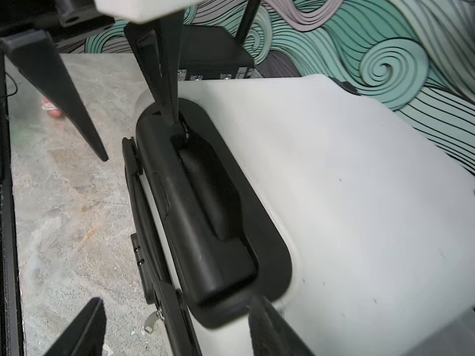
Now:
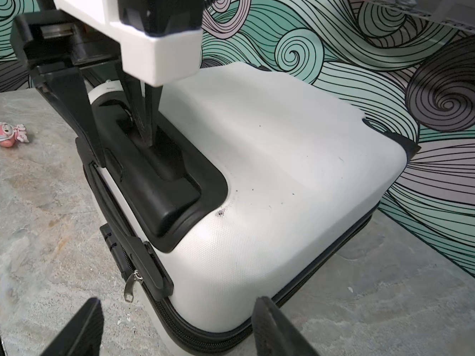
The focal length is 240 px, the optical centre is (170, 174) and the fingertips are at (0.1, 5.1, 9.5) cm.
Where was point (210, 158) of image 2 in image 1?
[274, 218]
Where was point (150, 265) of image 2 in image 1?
[180, 324]
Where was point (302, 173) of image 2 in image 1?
[389, 271]
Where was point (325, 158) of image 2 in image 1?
[423, 250]
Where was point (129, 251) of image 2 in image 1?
[159, 296]
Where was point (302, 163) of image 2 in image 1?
[391, 256]
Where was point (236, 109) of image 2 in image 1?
[312, 144]
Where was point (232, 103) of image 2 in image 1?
[308, 134]
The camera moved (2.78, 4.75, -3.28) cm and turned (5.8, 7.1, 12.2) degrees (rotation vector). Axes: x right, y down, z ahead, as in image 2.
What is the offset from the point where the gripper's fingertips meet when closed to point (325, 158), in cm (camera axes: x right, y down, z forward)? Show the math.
Same point in image 1: (423, 250)
Lens distortion: small, but non-square pixels can throw off triangulation
Depth ~ 23.7 cm
Right of the camera ~ 15.3 cm
Down from the camera ~ -1.4 cm
From the fingertips = (right, down, depth) - fingertips = (15.3, -1.4, 23.7) - (0.1, 5.1, 9.5) = (15.2, -6.5, 14.2) cm
Would the fingertips close on that exact spot? no
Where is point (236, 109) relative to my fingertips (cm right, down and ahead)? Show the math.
Same point in image 1: (312, 144)
Lens distortion: small
Corrected for the turn = (312, 144) rotated by (-5.8, -7.1, -12.2) degrees = (267, 145)
Shift in y = 145 - 109 = 36 px
Pixels from centre = 145 - 174 = -29 px
Depth = (focal length * move down - pixels from centre * move ahead) / shift = (240 * 4.75 - (-29) * (-3.28)) / 36 = (1140 - 95.12) / 36 = 1044.88 / 36 = 29.0 cm
Right of the camera ~ 7.9 cm
Down from the camera ~ -7.3 cm
From the fingertips = (right, down, depth) - fingertips = (7.9, -7.3, 29.0) - (0.1, 5.1, 9.5) = (7.8, -12.4, 19.5) cm
Would the fingertips close on that exact spot? no
